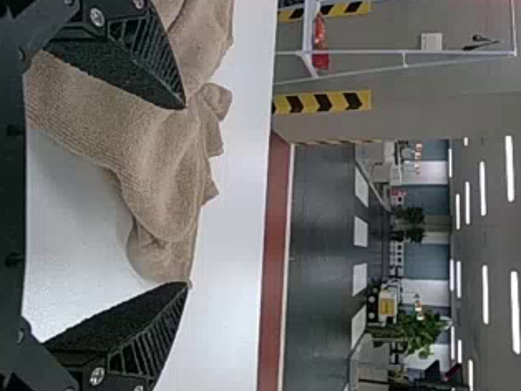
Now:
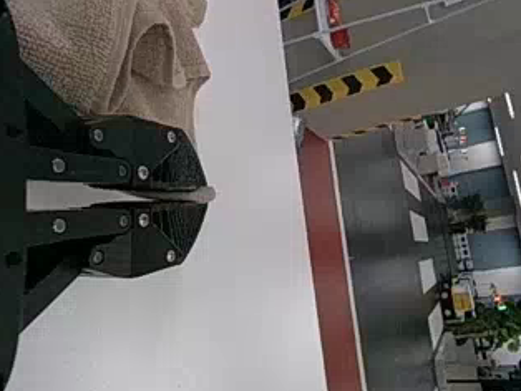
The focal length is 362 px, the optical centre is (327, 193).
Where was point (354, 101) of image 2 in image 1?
[322, 118]
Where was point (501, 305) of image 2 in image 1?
[420, 316]
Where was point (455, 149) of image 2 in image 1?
[409, 162]
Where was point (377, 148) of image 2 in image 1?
[337, 156]
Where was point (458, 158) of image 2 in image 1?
[410, 171]
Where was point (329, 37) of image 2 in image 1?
[310, 57]
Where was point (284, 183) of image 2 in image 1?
[250, 262]
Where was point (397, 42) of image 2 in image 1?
[372, 75]
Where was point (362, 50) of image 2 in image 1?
[338, 74]
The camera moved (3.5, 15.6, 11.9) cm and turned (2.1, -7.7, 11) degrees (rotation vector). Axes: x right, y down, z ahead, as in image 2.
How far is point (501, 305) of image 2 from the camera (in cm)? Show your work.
Match in image 1: (420, 316)
Lens distortion: small
Corrected for the turn = (420, 316) rotated by (-2.1, 7.7, -11) degrees = (500, 311)
Shift in y = 311 - 305 = 6 px, too small to triangulate
Estimated depth ≈ 823.3 cm
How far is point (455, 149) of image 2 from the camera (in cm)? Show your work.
Match in image 1: (409, 162)
Lens distortion: small
Corrected for the turn = (409, 162) rotated by (-2.1, 7.7, -11) degrees = (455, 154)
Shift in y = 154 - 149 = 5 px, too small to triangulate
Estimated depth ≈ 1182.5 cm
